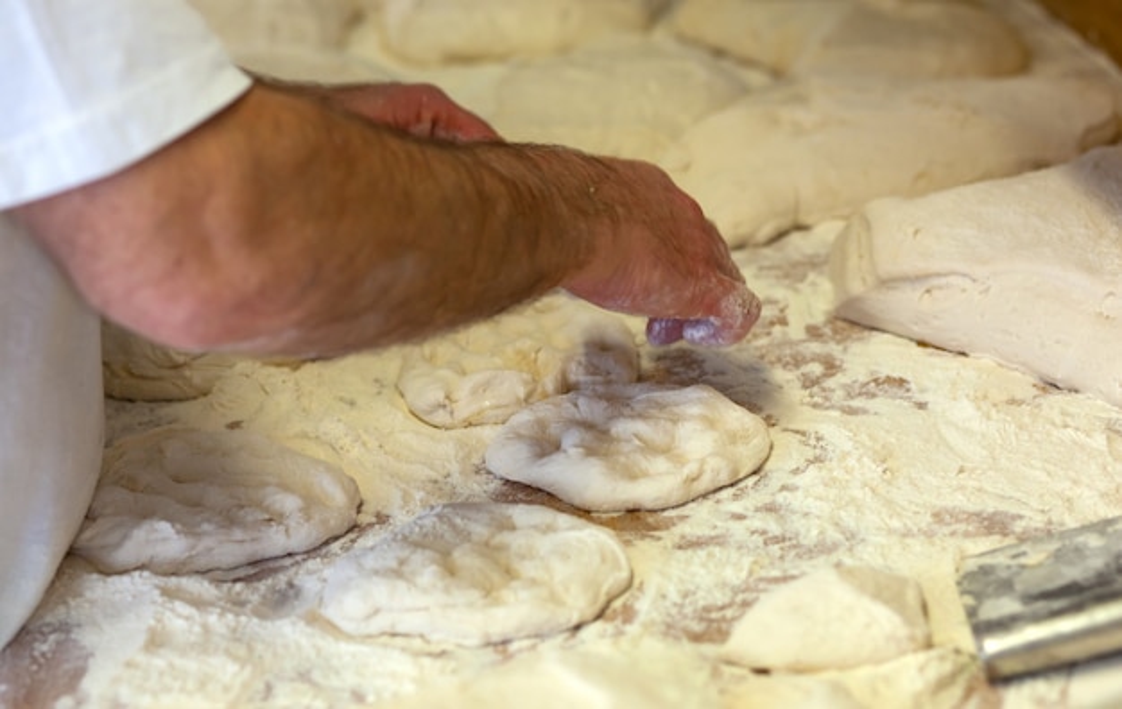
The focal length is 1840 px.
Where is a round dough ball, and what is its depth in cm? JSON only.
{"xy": [479, 575], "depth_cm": 90.4}
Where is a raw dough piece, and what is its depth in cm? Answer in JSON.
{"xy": [875, 145], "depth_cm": 123.9}
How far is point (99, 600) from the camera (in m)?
0.923
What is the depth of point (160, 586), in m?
0.924
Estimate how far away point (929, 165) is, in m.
1.229
